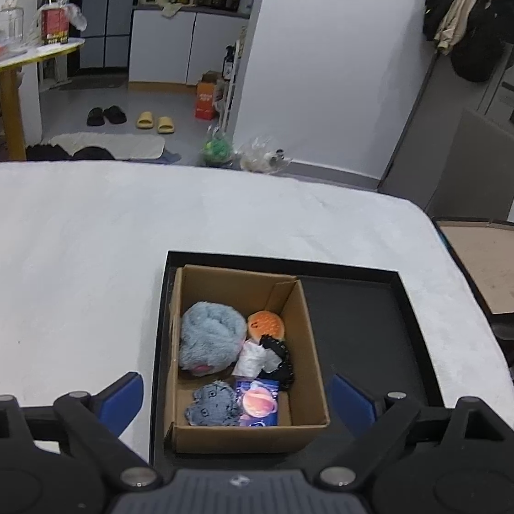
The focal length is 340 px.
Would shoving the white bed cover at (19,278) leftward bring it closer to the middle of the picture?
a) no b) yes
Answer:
a) no
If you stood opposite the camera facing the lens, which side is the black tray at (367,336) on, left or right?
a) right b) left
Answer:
b) left
